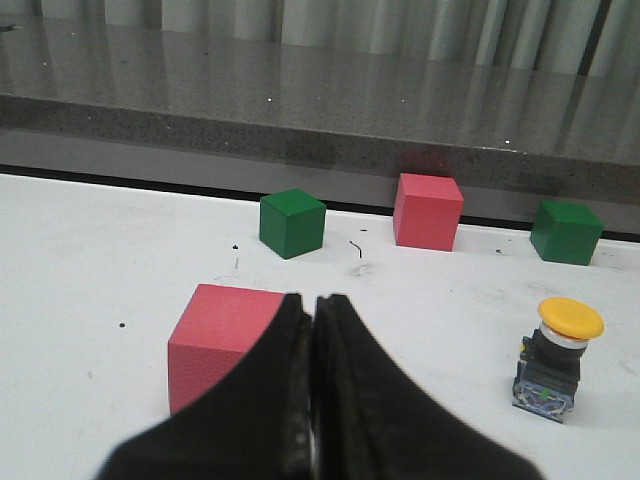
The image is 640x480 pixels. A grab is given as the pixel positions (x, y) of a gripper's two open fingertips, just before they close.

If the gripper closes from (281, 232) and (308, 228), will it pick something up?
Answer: No

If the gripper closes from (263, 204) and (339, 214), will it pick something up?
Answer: No

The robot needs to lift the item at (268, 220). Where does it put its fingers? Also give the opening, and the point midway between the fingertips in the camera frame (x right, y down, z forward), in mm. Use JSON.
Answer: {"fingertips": [[251, 219], [332, 234]], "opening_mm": 84, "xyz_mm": [-30, 9, 494]}

